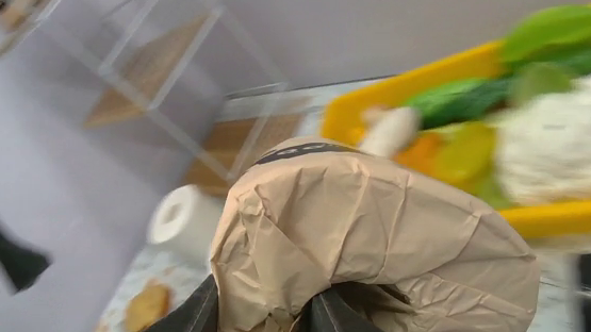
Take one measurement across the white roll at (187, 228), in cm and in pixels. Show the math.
Actual size ≈ 10.7 cm
Endpoints: (175, 252), (205, 194)
Apparent size = √((205 - 175)² + (252 - 194)²) = 65 px
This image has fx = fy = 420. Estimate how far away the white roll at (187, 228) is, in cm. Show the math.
Distance = focal length · actual size / apparent size = 420 · 10.7 / 65 = 69.1 cm
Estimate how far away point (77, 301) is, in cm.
88.9
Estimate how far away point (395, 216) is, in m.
0.115
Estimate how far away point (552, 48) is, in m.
0.423
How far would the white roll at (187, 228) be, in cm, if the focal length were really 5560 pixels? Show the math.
Distance = focal length · actual size / apparent size = 5560 · 10.7 / 65 = 915.3 cm
